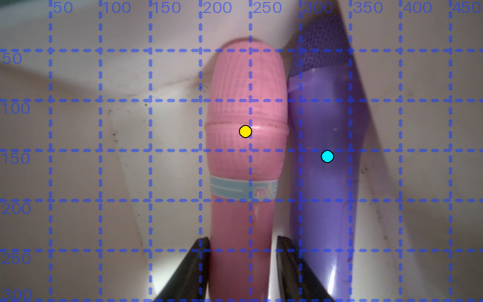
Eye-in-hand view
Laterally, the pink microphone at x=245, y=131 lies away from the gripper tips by 2 mm right.
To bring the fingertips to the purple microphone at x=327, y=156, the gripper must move 39 mm right, 51 mm up and 5 mm forward.
